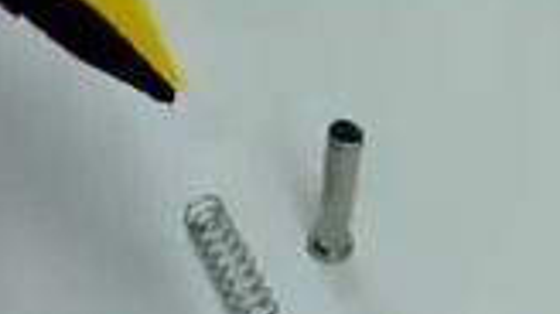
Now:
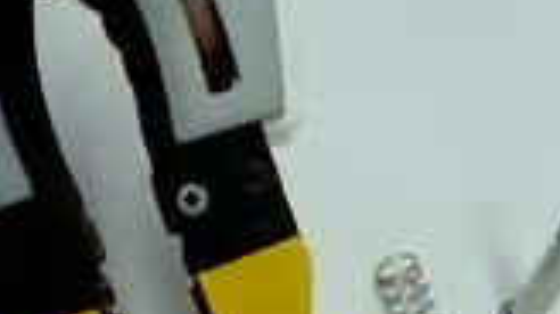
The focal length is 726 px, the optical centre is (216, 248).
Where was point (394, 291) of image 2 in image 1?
[207, 235]
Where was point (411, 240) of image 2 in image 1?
[212, 185]
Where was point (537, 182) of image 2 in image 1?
hidden
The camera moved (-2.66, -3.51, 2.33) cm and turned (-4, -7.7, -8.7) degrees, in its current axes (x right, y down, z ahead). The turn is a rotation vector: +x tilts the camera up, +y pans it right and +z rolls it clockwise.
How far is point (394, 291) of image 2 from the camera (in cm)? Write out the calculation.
Match in image 1: (207, 235)
Lens distortion: small
Without the rotation = (207, 235) rotated by (4, 7.7, 8.7) degrees = (311, 190)
Disparity in y = 190 − 291 = -101 px
Pixels from centre = 190 − 248 = -58 px
Depth = (focal length × move down − pixels from centre × move ahead) ÷ disparity = (726 × (-3.51) − (-58) × 2.33) ÷ (-101) = (-2548.26 − (-135.14)) ÷ (-101) = -2413.12 ÷ (-101) = 23.9 cm
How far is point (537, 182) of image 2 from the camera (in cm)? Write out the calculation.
Match in image 1: hidden, so can't triangulate
Estimated depth ≈ 26.2 cm
